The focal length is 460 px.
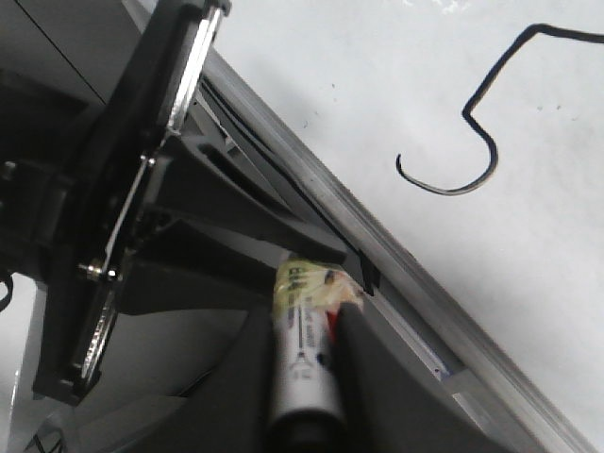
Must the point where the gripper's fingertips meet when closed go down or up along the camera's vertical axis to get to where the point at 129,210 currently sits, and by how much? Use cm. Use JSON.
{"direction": "up", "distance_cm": 3.4}

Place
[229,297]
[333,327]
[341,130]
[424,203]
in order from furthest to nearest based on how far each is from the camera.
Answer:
[341,130] → [424,203] → [229,297] → [333,327]

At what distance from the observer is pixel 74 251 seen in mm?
139

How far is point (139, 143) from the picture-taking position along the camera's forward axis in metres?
0.149

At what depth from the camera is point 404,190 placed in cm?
24.4

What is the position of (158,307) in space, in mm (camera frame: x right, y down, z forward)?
(-54, 33, 171)

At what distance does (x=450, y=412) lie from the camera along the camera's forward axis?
70mm

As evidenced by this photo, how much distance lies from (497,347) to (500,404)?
0.086ft

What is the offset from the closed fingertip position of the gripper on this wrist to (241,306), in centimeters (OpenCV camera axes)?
(-2.5, 0.2, 5.6)

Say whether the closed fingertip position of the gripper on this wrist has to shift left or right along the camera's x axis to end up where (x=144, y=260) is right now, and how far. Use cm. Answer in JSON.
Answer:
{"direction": "left", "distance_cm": 5.4}

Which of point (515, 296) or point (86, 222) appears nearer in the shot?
point (86, 222)

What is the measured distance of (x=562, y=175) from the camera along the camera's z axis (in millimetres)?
192

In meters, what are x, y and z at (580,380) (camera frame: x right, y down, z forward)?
(0.119, 0.071, 0.202)

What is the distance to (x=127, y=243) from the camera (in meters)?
0.149

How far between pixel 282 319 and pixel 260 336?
0.013 metres

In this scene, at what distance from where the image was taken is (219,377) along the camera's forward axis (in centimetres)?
8.1

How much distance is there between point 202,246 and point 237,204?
0.026 metres

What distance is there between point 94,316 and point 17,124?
6.4 cm

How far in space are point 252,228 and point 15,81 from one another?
0.086m

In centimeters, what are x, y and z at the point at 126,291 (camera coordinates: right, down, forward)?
(-6.2, 2.6, 16.1)

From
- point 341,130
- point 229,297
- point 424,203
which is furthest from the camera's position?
point 341,130

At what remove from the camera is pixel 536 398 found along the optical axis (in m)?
0.215

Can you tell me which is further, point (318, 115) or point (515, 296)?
point (318, 115)

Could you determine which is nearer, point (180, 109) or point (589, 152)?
point (180, 109)

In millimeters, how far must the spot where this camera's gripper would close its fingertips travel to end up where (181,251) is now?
64

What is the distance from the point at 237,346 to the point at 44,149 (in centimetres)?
9.1

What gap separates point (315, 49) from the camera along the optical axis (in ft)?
0.875
